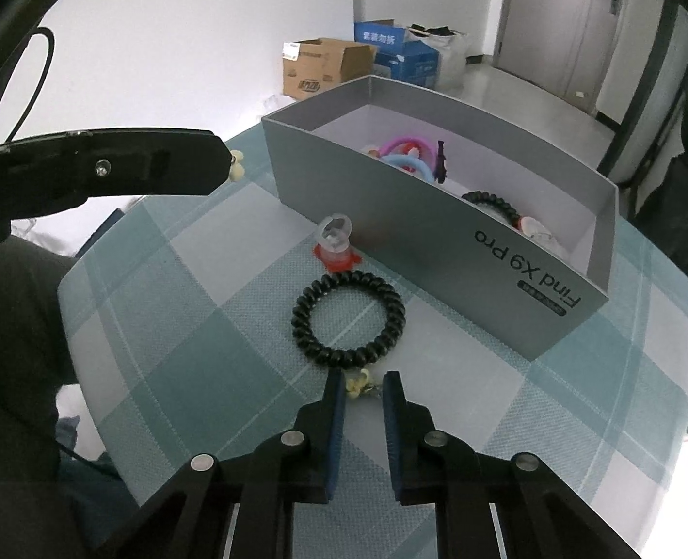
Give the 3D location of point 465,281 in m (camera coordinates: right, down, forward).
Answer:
(0.052, 0.000, 0.122)

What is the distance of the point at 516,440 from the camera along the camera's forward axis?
103 millimetres

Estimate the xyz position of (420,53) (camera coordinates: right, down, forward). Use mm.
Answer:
(277, -908, 909)

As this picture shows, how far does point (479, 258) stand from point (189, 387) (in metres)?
0.14

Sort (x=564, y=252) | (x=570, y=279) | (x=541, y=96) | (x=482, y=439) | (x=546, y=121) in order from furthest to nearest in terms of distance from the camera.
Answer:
(x=541, y=96)
(x=546, y=121)
(x=564, y=252)
(x=482, y=439)
(x=570, y=279)

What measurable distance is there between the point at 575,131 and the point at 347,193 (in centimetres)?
178.4

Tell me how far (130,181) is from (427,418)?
11.2 cm

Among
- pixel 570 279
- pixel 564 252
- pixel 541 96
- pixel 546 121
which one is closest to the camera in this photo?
pixel 570 279

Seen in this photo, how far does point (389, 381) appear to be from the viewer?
0.352 ft

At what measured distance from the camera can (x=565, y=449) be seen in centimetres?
9.5

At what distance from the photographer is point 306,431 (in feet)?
0.26

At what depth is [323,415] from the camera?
8.5 cm

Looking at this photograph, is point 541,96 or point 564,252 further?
point 541,96

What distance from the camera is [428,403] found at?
117 mm

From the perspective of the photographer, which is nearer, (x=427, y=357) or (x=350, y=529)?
(x=350, y=529)

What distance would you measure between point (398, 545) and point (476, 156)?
8.55 inches

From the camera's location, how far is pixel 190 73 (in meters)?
0.67

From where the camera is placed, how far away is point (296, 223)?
181 millimetres

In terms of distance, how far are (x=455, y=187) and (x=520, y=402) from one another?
144mm

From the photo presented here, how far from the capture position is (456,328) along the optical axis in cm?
13.6

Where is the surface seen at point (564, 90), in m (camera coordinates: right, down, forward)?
(1.500, -1.393, 1.361)

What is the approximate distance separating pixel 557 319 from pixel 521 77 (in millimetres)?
2446

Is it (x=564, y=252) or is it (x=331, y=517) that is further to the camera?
(x=564, y=252)
